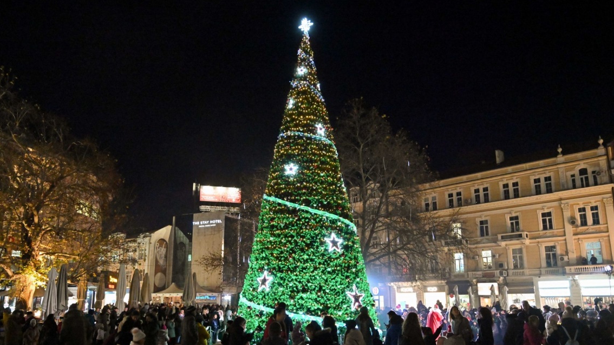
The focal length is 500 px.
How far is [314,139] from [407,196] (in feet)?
35.0

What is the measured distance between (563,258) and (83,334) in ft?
123

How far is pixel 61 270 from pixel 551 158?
36.7m

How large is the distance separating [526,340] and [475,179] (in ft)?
124

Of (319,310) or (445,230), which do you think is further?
(445,230)

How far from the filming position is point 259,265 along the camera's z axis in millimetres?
13675

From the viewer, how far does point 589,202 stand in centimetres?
3813

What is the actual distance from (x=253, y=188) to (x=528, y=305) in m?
15.7

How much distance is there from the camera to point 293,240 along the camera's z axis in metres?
13.6

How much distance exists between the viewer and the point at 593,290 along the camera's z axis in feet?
117

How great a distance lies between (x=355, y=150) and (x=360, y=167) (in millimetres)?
1254

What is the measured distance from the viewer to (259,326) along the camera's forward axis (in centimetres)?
1331

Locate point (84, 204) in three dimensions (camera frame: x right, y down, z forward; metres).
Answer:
(-10.66, 1.52, 23.85)

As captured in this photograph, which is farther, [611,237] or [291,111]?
[611,237]

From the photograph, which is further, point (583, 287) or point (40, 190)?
point (583, 287)

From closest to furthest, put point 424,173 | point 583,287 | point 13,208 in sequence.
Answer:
point 13,208, point 424,173, point 583,287

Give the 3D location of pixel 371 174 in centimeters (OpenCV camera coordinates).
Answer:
(322, 9, 2487)

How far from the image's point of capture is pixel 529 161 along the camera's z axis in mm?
41727

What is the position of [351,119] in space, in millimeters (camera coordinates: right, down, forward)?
(2169, -2618, 24322)

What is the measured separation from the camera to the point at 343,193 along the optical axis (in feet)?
47.6

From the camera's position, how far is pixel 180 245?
2676 inches

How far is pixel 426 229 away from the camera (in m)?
25.4

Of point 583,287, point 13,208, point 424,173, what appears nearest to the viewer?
point 13,208
